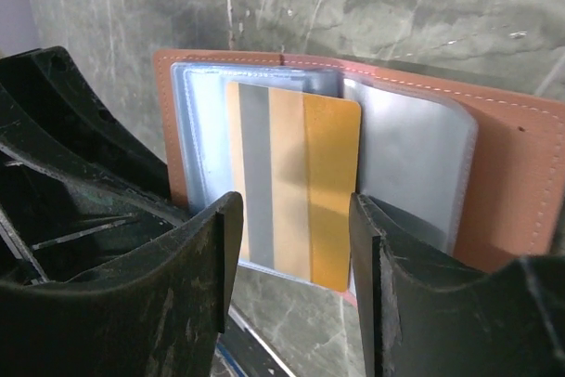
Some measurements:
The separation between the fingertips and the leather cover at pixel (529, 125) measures 8.2cm.
